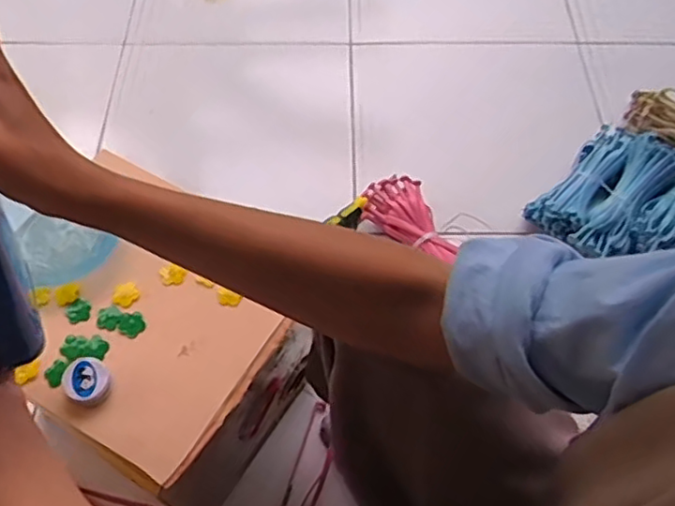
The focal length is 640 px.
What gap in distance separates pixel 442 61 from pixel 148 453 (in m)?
0.862

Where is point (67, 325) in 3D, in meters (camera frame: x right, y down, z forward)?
(-0.241, 0.065, 0.562)

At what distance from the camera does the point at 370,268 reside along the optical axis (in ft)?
1.185

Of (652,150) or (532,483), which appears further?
(652,150)

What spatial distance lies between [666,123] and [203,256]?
0.833m

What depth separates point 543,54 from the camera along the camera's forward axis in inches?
43.03

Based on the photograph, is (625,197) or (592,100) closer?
(625,197)

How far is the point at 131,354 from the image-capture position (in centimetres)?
55.2

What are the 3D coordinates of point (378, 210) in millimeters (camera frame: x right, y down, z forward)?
(55, -58, 866)

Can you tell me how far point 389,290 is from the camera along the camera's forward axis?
36.1 centimetres

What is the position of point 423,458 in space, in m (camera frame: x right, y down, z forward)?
(0.059, 0.142, 0.442)

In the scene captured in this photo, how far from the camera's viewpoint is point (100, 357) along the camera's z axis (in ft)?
1.802

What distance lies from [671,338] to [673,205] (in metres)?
0.688

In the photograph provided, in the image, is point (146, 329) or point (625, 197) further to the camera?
point (625, 197)

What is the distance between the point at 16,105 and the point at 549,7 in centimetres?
131.5

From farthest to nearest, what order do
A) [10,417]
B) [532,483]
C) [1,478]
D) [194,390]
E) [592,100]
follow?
1. [592,100]
2. [194,390]
3. [532,483]
4. [10,417]
5. [1,478]

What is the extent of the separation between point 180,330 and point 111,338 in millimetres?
61

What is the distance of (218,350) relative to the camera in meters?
0.548

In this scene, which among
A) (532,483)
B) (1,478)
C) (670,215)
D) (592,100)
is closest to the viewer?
(1,478)

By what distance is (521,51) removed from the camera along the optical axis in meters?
1.093

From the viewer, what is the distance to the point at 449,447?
432 mm

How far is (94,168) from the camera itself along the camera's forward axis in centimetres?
34.1

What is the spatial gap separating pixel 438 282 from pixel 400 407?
11.3 cm
